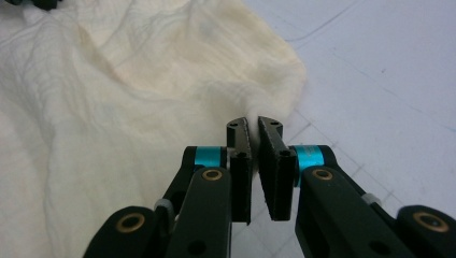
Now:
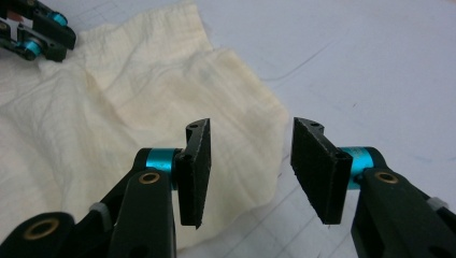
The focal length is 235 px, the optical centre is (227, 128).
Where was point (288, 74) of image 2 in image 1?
[308, 35]
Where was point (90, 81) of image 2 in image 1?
[84, 35]
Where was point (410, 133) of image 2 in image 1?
[445, 104]
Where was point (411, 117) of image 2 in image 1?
[447, 86]
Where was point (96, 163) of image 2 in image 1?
[92, 127]
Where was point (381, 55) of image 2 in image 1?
[414, 16]
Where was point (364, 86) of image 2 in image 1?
[393, 50]
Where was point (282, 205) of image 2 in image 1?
hidden
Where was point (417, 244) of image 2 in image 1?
on the gripper
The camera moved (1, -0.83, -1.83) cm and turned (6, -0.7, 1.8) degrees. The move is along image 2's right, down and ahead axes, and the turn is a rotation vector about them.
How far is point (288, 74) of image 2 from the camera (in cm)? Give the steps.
Match in image 1: (308, 35)
Lens distortion: small
Corrected for the turn = (308, 35) rotated by (-6, 0.7, -1.8) degrees = (306, 60)
Parallax in x = 306 - 288 = 18 px
Pixels from centre = 306 - 227 = 79 px
Depth = (focal length × move right - pixels from centre × move ahead) / parallax = (235 × 1 - 79 × (-1.83)) / 18 = (235 - (-144.57)) / 18 = 379.57 / 18 = 21.1 cm
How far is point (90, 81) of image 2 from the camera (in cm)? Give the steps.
Match in image 1: (84, 35)
Lens distortion: small
Corrected for the turn = (84, 35) rotated by (-6, 0.7, -1.8) degrees = (90, 67)
Parallax in y = 67 - 81 = -14 px
Pixels from centre = 67 - 128 = -61 px
Depth = (focal length × move down - pixels from centre × move ahead) / parallax = (235 × (-0.83) - (-61) × (-1.83)) / (-14) = (-195.05 - 111.63) / (-14) = -306.68 / (-14) = 21.9 cm
